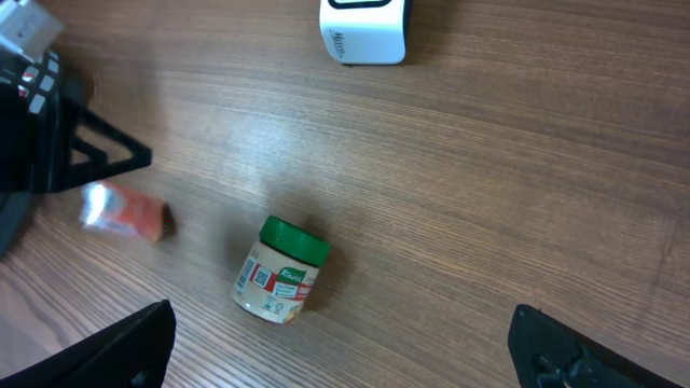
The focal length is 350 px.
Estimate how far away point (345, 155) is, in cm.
38.1
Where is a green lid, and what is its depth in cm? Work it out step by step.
Location: (281, 235)
Endpoints: (263, 226), (325, 257)
Size in the image = √((325 - 263)² + (257 - 226)²) = 69 px
Physical size ≈ 6.3 cm
Distance from the camera = focal length × physical size / size in the image = 350 × 6.3 / 69 = 32.0 cm
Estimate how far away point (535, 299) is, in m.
0.291
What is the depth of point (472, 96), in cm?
35.5
